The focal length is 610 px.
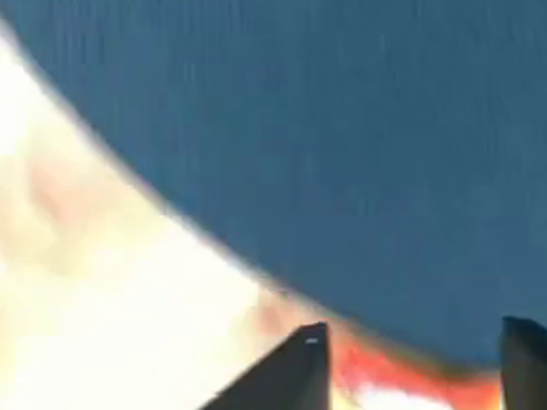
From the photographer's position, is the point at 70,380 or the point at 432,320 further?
the point at 70,380

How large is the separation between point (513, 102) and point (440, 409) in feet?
0.336

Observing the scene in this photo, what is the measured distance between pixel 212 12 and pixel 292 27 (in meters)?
0.019

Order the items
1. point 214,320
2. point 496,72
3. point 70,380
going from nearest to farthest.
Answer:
1. point 496,72
2. point 214,320
3. point 70,380

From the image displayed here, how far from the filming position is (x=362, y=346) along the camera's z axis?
0.185 metres

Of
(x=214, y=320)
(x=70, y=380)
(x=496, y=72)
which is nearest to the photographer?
(x=496, y=72)

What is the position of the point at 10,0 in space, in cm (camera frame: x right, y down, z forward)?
(-6.2, -4.8, 15.6)

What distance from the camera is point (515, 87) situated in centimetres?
14.4

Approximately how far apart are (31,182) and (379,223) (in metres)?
0.096

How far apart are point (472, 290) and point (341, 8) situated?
0.283 feet

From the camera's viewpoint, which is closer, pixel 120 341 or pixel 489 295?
pixel 489 295

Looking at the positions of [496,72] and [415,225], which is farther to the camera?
[415,225]

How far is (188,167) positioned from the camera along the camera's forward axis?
0.168 m

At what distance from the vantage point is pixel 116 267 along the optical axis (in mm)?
187

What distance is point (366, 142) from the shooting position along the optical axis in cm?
15.6

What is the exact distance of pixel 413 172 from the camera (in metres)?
0.158

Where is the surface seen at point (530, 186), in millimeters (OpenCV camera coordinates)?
(68, -5, 154)

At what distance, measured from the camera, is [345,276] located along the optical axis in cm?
17.5

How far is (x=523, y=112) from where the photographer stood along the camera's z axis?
0.146m

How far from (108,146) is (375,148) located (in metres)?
0.071

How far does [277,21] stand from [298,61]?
0.010 meters

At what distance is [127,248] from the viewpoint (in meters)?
0.183

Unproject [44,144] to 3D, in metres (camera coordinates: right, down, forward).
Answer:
(-0.060, -0.016, 0.172)
